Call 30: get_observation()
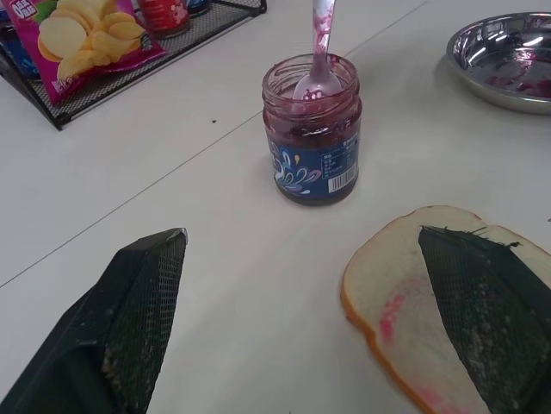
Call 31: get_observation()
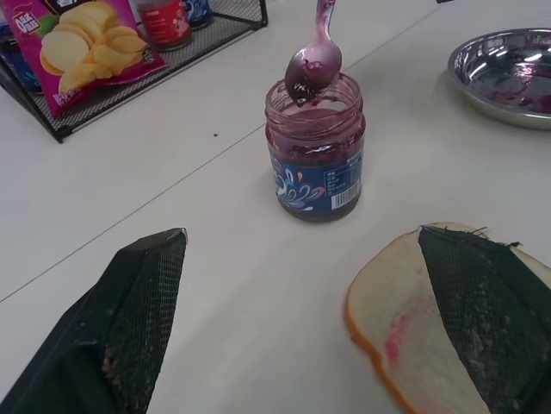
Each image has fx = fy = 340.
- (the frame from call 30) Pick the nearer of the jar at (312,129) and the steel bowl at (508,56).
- The jar
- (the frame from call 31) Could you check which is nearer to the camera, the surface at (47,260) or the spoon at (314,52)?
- The spoon at (314,52)
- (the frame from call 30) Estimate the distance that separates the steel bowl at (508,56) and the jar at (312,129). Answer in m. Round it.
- 0.23 m
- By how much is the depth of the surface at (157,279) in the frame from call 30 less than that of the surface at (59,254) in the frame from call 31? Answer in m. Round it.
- 0.16 m
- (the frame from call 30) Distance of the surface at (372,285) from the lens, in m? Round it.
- 0.17 m
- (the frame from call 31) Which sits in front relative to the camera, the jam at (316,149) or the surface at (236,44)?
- The jam at (316,149)
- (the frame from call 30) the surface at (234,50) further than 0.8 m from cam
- No
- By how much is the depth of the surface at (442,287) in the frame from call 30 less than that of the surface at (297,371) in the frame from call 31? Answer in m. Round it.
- 0.07 m
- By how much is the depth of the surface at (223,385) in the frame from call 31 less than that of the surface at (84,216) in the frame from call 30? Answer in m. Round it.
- 0.09 m
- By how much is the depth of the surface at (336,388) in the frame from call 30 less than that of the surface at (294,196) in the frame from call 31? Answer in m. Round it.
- 0.05 m
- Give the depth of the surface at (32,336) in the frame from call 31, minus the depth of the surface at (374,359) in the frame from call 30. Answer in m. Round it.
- 0.04 m
